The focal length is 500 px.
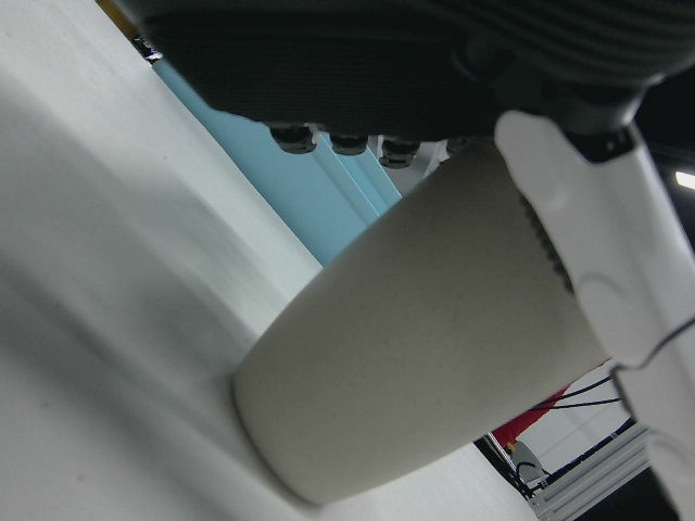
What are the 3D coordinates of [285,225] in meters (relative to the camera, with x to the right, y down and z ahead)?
(-0.066, -0.034, 0.514)

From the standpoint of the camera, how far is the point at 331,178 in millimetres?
534

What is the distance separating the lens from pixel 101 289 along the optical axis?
13.1cm

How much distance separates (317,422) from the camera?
0.441 feet

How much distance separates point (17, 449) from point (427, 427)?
0.296 feet

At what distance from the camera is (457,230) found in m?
0.123

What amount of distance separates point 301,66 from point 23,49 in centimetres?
17.5

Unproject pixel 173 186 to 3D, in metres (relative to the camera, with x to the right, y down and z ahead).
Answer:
(-0.089, -0.037, 0.254)

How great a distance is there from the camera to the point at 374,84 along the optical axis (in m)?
0.085

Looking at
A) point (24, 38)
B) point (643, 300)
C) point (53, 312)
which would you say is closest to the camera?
point (643, 300)

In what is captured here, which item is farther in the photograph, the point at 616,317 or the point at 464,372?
the point at 464,372

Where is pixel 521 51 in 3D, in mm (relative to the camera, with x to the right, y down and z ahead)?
(22, -27, 65)

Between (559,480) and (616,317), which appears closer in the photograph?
(616,317)

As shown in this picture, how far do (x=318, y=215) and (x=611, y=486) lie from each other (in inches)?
24.08

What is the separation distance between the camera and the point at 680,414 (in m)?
0.074

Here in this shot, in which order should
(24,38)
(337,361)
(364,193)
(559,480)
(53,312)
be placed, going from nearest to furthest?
(53,312) → (337,361) → (24,38) → (364,193) → (559,480)

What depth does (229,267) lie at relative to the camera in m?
0.245

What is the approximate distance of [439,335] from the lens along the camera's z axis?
124 mm

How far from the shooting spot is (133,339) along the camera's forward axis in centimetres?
12.8

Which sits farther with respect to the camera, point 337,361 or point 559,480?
point 559,480

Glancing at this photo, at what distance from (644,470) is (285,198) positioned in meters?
0.665

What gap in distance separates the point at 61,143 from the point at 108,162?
0.089 ft
